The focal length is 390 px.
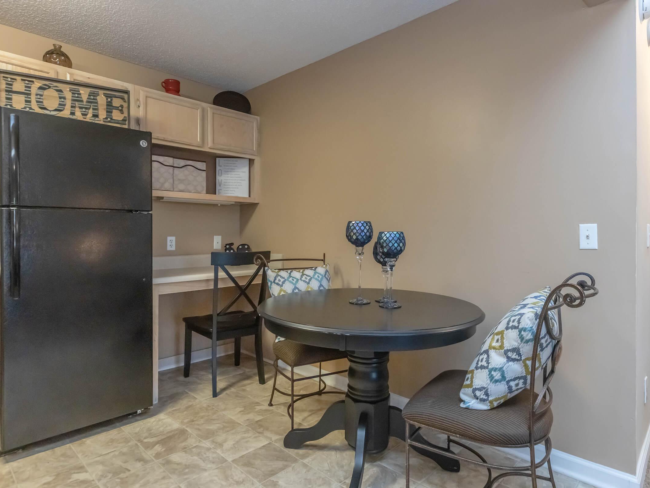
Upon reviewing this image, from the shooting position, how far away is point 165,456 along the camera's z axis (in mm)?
1911

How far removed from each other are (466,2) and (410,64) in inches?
16.3

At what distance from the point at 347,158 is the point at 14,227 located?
1920 mm

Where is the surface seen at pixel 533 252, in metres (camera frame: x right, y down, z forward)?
(1.01, 0.04, 1.90)

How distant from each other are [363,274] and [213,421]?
50.4 inches

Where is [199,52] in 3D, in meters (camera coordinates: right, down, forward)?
(-0.89, -1.36, 2.78)

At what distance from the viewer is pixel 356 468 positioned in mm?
1616

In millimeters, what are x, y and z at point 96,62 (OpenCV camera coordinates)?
(-1635, -1299, 2816)

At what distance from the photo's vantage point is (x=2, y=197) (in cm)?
187

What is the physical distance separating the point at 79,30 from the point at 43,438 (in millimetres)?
2387

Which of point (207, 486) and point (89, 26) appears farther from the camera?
point (89, 26)

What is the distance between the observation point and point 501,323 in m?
1.38

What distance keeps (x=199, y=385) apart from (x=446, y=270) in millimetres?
1902

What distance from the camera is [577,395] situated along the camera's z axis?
5.84 ft

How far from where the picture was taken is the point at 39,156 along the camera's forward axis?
1.94 meters

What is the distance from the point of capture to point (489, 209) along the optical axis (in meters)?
2.05

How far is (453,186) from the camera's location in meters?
2.19

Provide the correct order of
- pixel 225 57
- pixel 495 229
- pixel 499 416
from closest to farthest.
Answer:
1. pixel 499 416
2. pixel 495 229
3. pixel 225 57

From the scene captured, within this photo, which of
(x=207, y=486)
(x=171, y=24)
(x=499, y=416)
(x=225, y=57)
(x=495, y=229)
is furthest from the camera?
(x=225, y=57)

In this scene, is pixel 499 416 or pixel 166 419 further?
pixel 166 419

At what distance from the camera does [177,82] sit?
297 centimetres

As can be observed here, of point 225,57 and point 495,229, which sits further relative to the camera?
point 225,57

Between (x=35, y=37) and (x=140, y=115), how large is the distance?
2.55 ft
